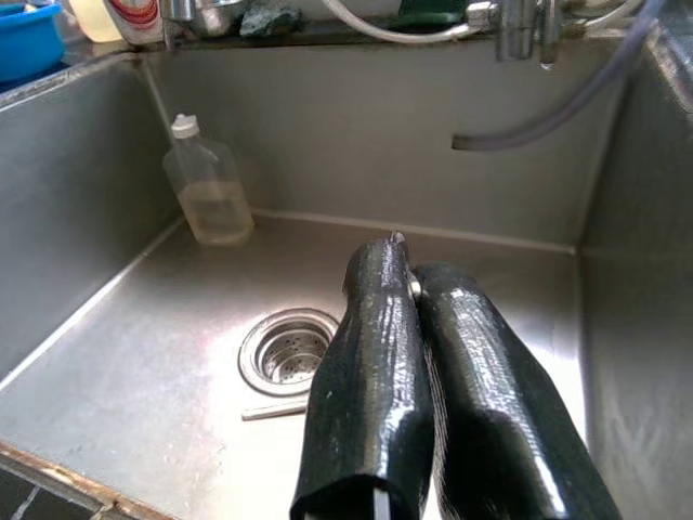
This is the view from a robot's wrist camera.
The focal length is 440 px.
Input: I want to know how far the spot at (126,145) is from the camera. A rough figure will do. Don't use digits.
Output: Fifty-two centimetres
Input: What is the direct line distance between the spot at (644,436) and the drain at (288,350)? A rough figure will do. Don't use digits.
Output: Thirty-two centimetres
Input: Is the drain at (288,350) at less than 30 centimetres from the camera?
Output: No
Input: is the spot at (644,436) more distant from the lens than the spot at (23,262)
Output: No
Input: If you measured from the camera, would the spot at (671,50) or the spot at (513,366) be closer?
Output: The spot at (513,366)
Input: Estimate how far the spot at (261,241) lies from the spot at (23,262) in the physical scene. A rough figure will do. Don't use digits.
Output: Twenty-six centimetres
